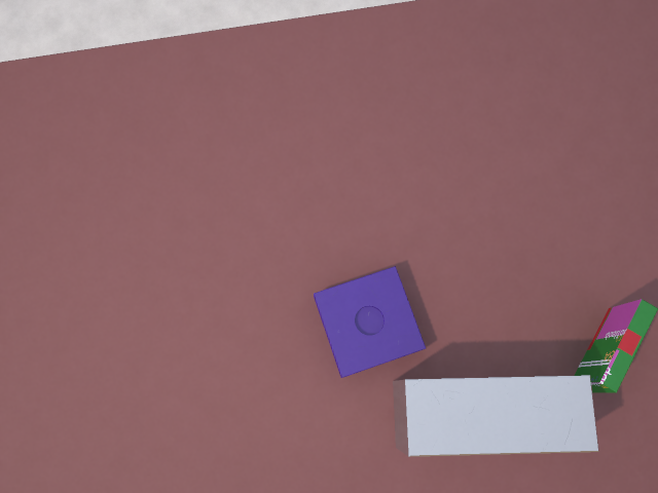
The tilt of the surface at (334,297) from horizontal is 0°.
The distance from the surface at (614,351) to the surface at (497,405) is 8.8 centimetres.
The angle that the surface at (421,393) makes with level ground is 0°.
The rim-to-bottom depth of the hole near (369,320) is 0.4 centimetres.
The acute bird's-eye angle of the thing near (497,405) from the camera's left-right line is 1°.
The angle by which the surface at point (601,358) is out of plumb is 0°.
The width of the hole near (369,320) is 2.0 centimetres.
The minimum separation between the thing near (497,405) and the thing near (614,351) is 1.1 centimetres.
